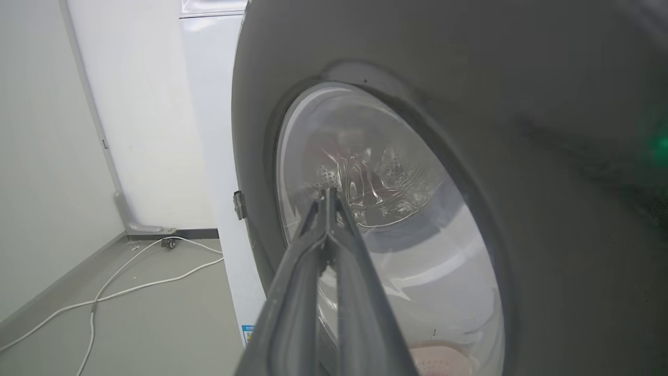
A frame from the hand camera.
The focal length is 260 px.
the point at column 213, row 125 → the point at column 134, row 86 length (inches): 30.9
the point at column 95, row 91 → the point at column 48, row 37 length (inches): 8.2
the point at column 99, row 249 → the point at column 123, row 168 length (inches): 13.0
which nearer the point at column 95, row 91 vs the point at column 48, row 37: point at column 48, row 37
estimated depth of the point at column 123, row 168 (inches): 40.9
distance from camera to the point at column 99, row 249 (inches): 38.7
